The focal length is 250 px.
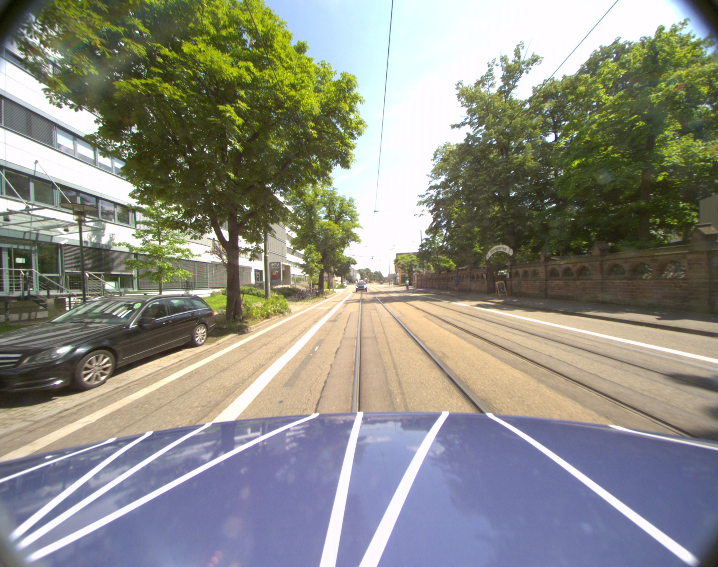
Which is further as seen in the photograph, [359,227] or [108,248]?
[359,227]

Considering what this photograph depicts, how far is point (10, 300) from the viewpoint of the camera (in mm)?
9563

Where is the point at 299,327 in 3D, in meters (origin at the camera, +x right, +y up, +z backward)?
(-2.37, -1.58, -9.71)

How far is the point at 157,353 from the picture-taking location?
5.52 metres

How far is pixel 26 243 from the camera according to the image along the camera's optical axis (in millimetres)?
11687

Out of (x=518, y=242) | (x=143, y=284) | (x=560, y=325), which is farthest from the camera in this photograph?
(x=518, y=242)

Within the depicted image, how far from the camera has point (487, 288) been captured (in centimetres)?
2189

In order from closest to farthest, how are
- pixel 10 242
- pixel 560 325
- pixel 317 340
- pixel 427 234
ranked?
pixel 317 340 < pixel 560 325 < pixel 10 242 < pixel 427 234

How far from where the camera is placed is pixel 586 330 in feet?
24.4

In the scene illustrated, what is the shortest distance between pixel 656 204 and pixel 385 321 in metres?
17.3

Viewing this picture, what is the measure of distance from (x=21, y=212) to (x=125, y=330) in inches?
523

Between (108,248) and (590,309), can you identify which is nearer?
(590,309)

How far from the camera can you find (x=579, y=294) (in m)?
12.7

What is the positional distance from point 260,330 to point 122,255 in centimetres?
1477

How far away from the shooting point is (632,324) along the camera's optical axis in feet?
25.7

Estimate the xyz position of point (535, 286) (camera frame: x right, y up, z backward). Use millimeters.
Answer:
(11085, -16, -16014)

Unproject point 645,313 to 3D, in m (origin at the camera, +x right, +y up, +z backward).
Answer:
(10.32, -1.00, -9.12)

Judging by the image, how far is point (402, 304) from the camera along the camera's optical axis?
660 inches

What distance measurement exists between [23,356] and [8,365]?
159 millimetres

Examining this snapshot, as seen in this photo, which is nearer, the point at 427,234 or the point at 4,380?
the point at 4,380

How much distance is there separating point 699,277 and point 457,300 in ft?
38.0

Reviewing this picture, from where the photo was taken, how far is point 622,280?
10.4 m

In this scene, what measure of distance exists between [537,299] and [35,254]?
26811 millimetres
